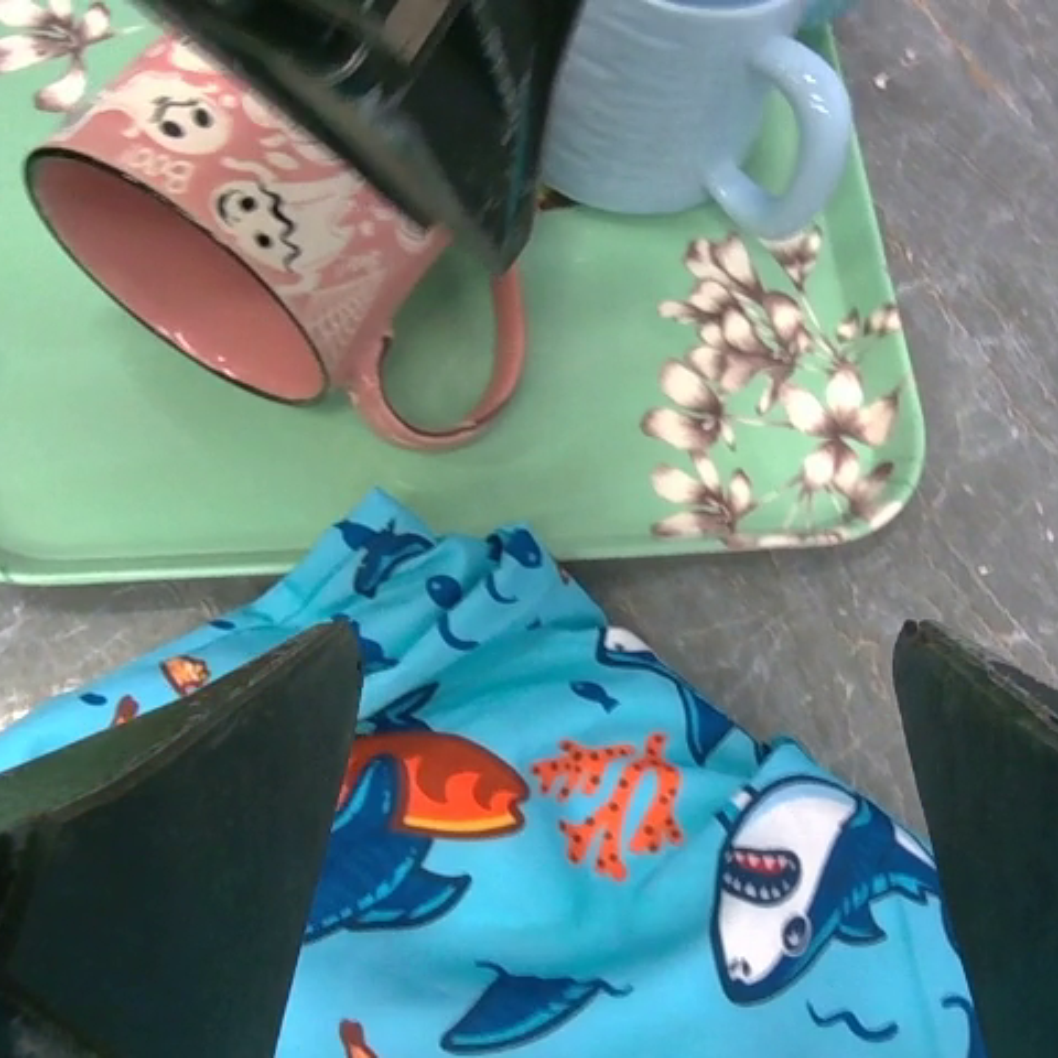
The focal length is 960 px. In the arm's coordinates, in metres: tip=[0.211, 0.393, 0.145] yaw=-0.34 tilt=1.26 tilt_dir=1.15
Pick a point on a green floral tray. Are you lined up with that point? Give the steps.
Green floral tray: pixel (713, 424)
Going straight down, the gripper lands at: (525, 739)
Error right in the picture ~ 0.062 m
Error up in the picture ~ 0.110 m
Picture right, in the arm's axes = (cos(yaw), sin(yaw)) = (cos(-0.34), sin(-0.34)) = (0.943, -0.333)
Picture up, in the arm's axes = (-sin(yaw), cos(yaw)) = (0.333, 0.943)
Move = error right * picture right + error up * picture up = 0.062 * (0.943, -0.333) + 0.110 * (0.333, 0.943) = (0.095, 0.083) m
New position = tip + move = (0.211, 0.393) + (0.095, 0.083) = (0.306, 0.476) m
Length of the move = sqrt(0.095**2 + 0.083**2) = 0.126 m
Lined up (within 0.02 m)? 0.126 >= 0.02, so no
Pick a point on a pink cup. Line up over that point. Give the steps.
Pink cup: pixel (232, 232)
Going straight down, the gripper lands at: (525, 739)
Error right in the picture ~ -0.078 m
Error up in the picture ~ 0.099 m
Picture right, in the arm's axes = (cos(yaw), sin(yaw)) = (cos(-0.34), sin(-0.34)) = (0.943, -0.333)
Picture up, in the arm's axes = (-sin(yaw), cos(yaw)) = (0.333, 0.943)
Move = error right * picture right + error up * picture up = -0.078 * (0.943, -0.333) + 0.099 * (0.333, 0.943) = (-0.041, 0.119) m
New position = tip + move = (0.211, 0.393) + (-0.041, 0.119) = (0.170, 0.512) m
Length of the move = sqrt((-0.041)**2 + 0.119**2) = 0.126 m
Lined up before moving (within 0.02 m)? 0.126 >= 0.02, so no
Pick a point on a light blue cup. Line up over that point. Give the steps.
Light blue cup: pixel (675, 65)
Going straight down, the gripper lands at: (525, 739)
Error right in the picture ~ 0.028 m
Error up in the picture ~ 0.186 m
Picture right, in the arm's axes = (cos(yaw), sin(yaw)) = (cos(-0.34), sin(-0.34)) = (0.943, -0.333)
Picture up, in the arm's axes = (-sin(yaw), cos(yaw)) = (0.333, 0.943)
Move = error right * picture right + error up * picture up = 0.028 * (0.943, -0.333) + 0.186 * (0.333, 0.943) = (0.088, 0.166) m
New position = tip + move = (0.211, 0.393) + (0.088, 0.166) = (0.299, 0.559) m
Length of the move = sqrt(0.088**2 + 0.166**2) = 0.188 m
Lined up before moving (within 0.02 m)? 0.188 >= 0.02, so no
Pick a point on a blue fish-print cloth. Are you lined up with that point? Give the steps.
Blue fish-print cloth: pixel (616, 887)
Going straight down, the gripper lands at: (525, 739)
Error right in the picture ~ 0.025 m
Error up in the picture ~ -0.036 m
Picture right, in the arm's axes = (cos(yaw), sin(yaw)) = (cos(-0.34), sin(-0.34)) = (0.943, -0.333)
Picture up, in the arm's axes = (-sin(yaw), cos(yaw)) = (0.333, 0.943)
Move = error right * picture right + error up * picture up = 0.025 * (0.943, -0.333) + (-0.036) * (0.333, 0.943) = (0.012, -0.042) m
New position = tip + move = (0.211, 0.393) + (0.012, -0.042) = (0.223, 0.351) m
Length of the move = sqrt(0.012**2 + (-0.042)**2) = 0.044 m
Lined up (within 0.02 m)? 0.044 >= 0.02, so no
